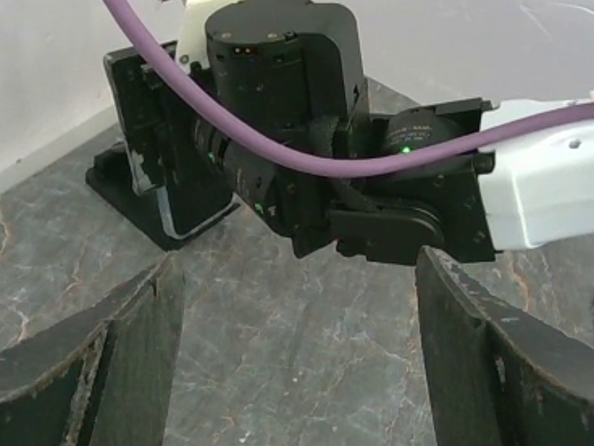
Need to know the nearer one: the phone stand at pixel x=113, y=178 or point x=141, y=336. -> It's point x=141, y=336.
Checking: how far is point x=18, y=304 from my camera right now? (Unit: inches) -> Its depth is about 18.6 in.
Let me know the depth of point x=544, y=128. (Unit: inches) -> The depth is 11.0 in.
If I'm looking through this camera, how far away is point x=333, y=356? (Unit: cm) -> About 49.7 cm from the camera.
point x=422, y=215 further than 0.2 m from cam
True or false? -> true
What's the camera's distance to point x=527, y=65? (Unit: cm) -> 70.2 cm.
